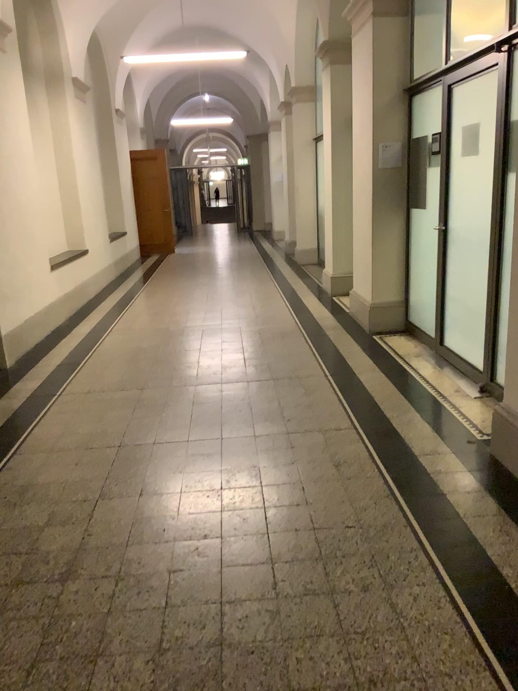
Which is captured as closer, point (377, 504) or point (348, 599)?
point (348, 599)

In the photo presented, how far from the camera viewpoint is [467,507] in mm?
2588

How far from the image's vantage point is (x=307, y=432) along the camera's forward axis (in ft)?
11.4

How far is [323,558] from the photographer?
229cm

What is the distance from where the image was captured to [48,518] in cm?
266

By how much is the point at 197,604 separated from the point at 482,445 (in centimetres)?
185

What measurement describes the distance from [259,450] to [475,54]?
2.86 metres

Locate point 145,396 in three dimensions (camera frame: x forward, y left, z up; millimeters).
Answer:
(4184, 831, -387)

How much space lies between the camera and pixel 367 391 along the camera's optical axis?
13.4 feet

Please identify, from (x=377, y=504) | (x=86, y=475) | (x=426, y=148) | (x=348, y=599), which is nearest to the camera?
(x=348, y=599)

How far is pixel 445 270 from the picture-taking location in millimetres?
4457

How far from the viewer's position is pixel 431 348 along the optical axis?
4895 mm

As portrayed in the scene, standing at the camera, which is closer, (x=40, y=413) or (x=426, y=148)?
(x=40, y=413)

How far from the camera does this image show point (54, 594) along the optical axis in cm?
217

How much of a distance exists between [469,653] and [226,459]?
5.41 feet

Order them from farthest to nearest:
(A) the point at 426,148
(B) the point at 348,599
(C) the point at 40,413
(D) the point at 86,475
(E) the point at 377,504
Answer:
(A) the point at 426,148 > (C) the point at 40,413 > (D) the point at 86,475 > (E) the point at 377,504 > (B) the point at 348,599

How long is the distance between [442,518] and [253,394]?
6.14ft

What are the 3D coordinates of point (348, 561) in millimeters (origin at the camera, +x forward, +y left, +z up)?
(2264, -346, -857)

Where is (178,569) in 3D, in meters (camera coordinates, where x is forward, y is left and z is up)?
(2.27, 0.32, -0.89)

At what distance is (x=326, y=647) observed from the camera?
184 cm

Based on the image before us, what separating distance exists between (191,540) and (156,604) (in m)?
0.39

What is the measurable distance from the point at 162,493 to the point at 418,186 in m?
3.51
